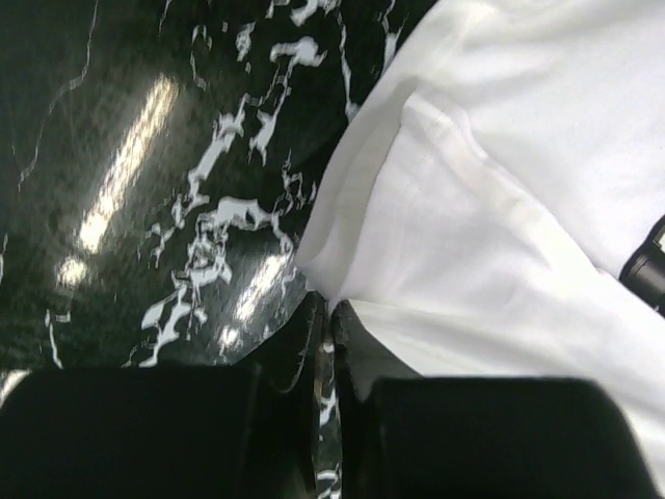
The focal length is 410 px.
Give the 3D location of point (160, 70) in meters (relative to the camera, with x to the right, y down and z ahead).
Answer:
(-0.073, -0.077, 0.169)

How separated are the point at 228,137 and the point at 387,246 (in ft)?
0.305

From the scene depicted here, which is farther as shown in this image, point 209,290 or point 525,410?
point 209,290

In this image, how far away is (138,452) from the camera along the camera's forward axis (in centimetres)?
3.0

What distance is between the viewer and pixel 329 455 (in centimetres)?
25.5

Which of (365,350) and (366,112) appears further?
(366,112)

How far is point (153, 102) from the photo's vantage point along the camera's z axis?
172 mm

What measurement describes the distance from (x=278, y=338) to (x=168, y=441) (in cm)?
6.5

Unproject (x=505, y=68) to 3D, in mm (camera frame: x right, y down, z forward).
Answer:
(88, -95, 206)

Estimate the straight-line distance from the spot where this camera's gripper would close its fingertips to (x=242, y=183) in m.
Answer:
0.078

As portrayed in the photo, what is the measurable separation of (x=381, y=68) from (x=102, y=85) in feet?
0.398

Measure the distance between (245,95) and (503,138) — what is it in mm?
141

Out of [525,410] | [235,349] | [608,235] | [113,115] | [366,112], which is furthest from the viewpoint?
[608,235]

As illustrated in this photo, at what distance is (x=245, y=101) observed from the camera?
7.07 inches

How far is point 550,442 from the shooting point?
30mm

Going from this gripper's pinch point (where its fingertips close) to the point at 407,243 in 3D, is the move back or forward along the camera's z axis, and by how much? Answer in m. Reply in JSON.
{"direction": "forward", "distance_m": 0.064}

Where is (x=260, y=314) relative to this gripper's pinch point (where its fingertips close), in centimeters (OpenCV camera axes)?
(-3.7, 1.3, 6.5)

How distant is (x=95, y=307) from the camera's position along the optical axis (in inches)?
7.66

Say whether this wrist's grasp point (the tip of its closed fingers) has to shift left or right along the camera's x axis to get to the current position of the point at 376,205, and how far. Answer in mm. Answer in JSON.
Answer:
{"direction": "right", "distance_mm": 23}

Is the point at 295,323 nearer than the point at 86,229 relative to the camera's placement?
Yes

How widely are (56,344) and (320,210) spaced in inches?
5.71

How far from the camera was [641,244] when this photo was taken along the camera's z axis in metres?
0.272

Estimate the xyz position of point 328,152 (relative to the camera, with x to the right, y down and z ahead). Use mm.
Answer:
(-2, -49, 195)

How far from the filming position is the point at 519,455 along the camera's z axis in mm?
30

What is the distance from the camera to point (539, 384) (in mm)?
34

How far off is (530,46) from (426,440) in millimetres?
228

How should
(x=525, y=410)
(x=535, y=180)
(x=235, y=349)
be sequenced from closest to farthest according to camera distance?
1. (x=525, y=410)
2. (x=235, y=349)
3. (x=535, y=180)
